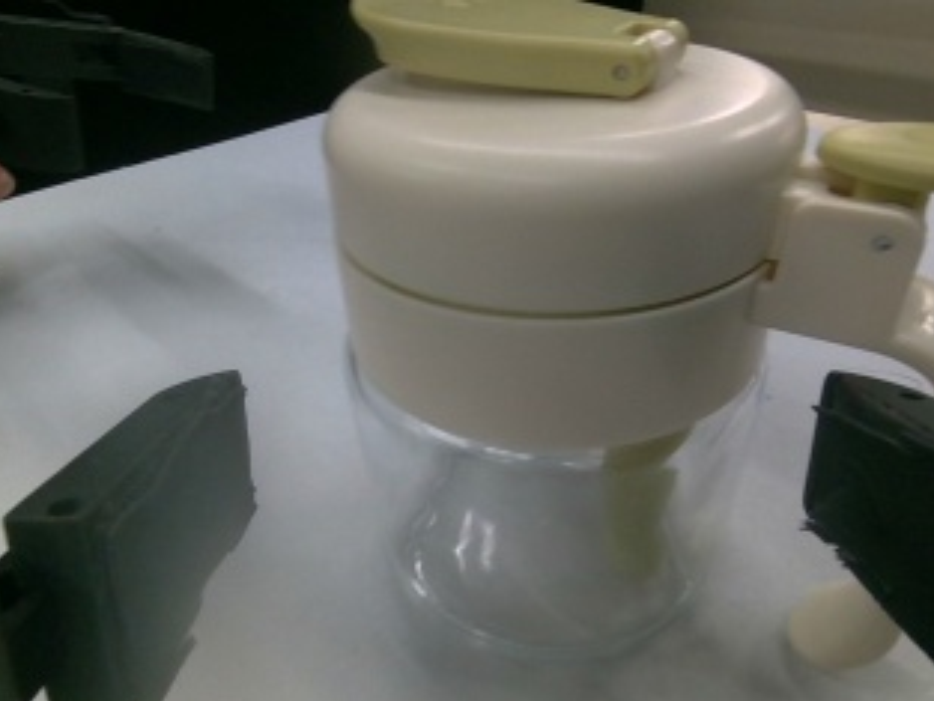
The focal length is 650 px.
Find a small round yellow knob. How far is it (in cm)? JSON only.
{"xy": [902, 159], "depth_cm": 8.5}
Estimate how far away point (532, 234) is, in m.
0.087
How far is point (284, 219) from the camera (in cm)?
35.5
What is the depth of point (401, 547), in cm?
17.5
